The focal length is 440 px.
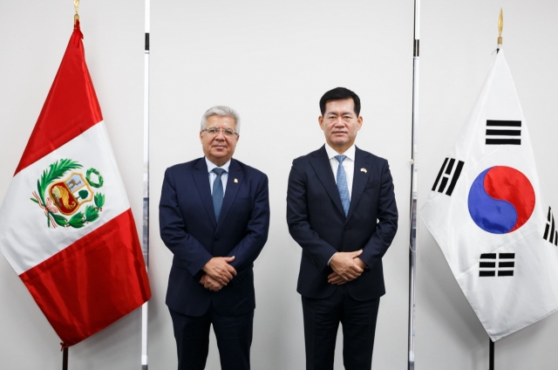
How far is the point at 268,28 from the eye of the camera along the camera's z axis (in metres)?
2.90

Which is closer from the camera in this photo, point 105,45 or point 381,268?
point 381,268

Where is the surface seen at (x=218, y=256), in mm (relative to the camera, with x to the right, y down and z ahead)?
(-305, 357, 2223)

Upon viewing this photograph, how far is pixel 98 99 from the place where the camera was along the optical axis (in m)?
2.87

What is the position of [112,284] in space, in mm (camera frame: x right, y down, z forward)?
(-996, 590, 2639)

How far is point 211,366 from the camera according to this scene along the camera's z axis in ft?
9.52

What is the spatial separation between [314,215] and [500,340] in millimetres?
1743

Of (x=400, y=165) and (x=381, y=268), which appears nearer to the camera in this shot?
(x=381, y=268)

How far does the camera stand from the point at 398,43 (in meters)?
2.91

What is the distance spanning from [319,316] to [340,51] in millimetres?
1697

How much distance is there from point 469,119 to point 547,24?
0.95 meters

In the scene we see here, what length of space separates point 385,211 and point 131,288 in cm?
157

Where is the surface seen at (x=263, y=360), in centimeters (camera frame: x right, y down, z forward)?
(-10, 116, 293)

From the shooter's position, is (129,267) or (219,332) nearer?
(219,332)

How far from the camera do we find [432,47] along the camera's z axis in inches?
115

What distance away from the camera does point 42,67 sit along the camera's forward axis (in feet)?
9.36

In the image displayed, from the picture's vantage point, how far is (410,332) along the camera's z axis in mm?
2947

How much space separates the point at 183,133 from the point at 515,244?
2.16m

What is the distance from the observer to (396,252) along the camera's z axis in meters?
2.94

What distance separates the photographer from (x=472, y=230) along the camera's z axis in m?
2.62

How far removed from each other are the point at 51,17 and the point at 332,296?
2468 mm
